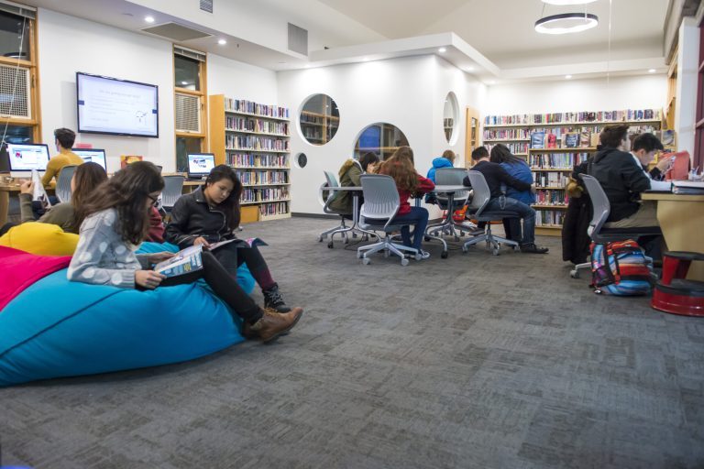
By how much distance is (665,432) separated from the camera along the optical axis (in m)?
1.90

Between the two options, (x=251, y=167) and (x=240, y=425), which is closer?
(x=240, y=425)

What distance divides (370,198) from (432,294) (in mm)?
1495

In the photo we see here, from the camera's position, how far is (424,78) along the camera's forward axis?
8.94 metres

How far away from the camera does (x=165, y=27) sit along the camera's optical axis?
23.9ft

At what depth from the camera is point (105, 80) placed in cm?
722

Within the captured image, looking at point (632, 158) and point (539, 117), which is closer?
point (632, 158)

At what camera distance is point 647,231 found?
13.7ft

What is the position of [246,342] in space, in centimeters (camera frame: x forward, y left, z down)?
(288, 58, 59)

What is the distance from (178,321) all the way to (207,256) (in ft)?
1.15

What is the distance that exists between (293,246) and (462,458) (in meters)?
4.84

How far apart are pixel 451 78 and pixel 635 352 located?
769 cm

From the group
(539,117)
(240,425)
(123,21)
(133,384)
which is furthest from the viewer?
(539,117)

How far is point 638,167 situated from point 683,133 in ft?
9.65

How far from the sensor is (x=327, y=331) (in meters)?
3.10

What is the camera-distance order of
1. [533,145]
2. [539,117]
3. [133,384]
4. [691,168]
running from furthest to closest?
1. [539,117]
2. [533,145]
3. [691,168]
4. [133,384]

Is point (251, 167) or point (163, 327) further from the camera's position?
point (251, 167)

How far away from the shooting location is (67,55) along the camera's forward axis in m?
6.80

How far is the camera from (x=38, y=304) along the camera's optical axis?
228 cm

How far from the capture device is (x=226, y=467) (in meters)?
1.67

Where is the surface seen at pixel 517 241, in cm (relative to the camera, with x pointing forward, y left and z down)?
(614, -193, 8)

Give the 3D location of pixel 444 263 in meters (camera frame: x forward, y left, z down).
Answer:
(5.36, -0.94, 0.29)

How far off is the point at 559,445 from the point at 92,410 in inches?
69.0
